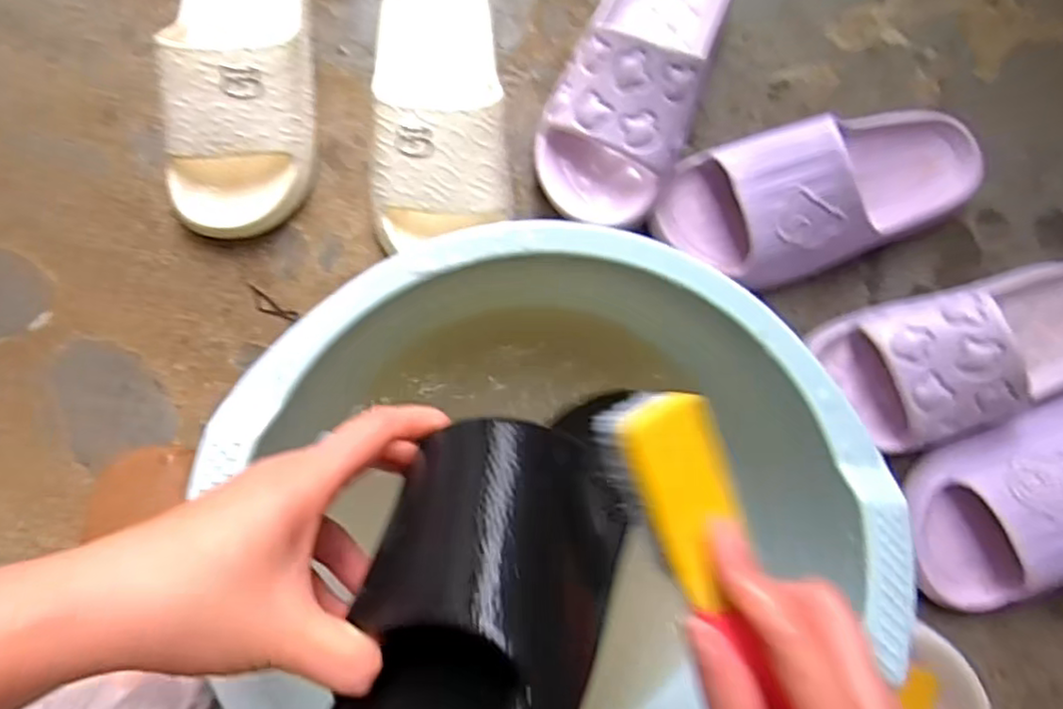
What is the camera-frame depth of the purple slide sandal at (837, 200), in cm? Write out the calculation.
Edge pixels: (664, 242), (976, 137)
True size across the line of sight ~ 24.9 cm
Size in the image = sqrt((976 - 664)**2 + (242 - 137)**2) = 329 px
Focal length ~ 670 px
Depth = focal length * true size / size in the image = 670 * 24.9 / 329 = 50.7 cm
